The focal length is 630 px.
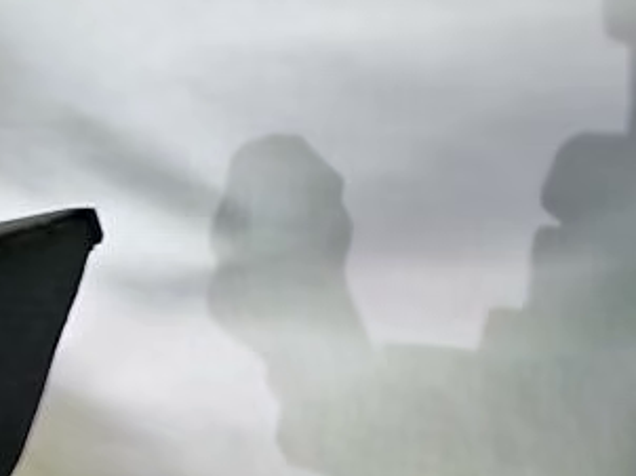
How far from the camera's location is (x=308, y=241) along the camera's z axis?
124mm

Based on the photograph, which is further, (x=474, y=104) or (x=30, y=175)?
(x=30, y=175)

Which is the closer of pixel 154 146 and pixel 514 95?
pixel 514 95

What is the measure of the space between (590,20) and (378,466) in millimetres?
87

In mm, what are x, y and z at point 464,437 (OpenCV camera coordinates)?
(26, 35, 112)

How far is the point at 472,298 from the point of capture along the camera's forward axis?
0.359 feet

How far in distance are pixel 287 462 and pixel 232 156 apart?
0.200ft

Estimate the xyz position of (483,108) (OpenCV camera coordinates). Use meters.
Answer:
(0.027, -0.021, 0.100)

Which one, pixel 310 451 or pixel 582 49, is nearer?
pixel 582 49

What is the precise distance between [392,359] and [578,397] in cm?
3.5

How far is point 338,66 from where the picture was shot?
4.49 inches

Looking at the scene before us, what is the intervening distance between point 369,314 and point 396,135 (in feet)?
0.112

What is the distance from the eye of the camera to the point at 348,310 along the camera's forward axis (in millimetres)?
123

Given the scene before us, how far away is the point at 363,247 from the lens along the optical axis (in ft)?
0.389

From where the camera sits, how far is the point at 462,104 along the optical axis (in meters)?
0.102

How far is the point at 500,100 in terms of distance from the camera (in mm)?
98

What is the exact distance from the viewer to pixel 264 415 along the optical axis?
134 millimetres

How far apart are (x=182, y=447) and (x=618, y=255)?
0.097m

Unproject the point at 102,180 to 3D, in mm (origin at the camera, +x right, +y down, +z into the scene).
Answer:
(-43, -12, 145)

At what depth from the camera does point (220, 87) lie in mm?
128

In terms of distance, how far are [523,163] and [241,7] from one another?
6.1 cm
